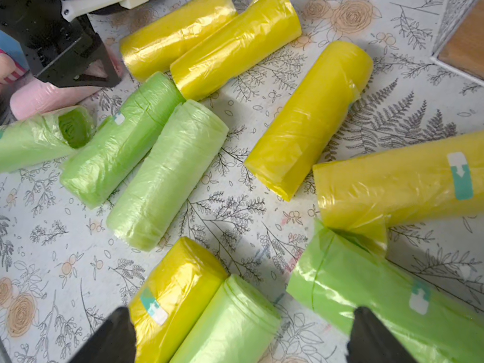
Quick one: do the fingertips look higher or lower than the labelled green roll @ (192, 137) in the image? In the image, the fingertips appear lower than the labelled green roll @ (192, 137).
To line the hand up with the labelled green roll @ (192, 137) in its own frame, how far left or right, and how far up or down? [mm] To center the labelled green roll @ (192, 137) on the tool axis, the gripper moves 46 mm left and 43 mm down.
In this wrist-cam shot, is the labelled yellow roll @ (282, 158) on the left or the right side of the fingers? Right, that's it.
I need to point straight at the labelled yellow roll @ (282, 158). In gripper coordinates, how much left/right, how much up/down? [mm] The gripper should go 31 mm right and 39 mm down.
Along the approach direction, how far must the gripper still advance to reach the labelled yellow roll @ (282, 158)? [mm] 162 mm along the approach axis.
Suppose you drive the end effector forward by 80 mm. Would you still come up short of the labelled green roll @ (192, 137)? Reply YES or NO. YES
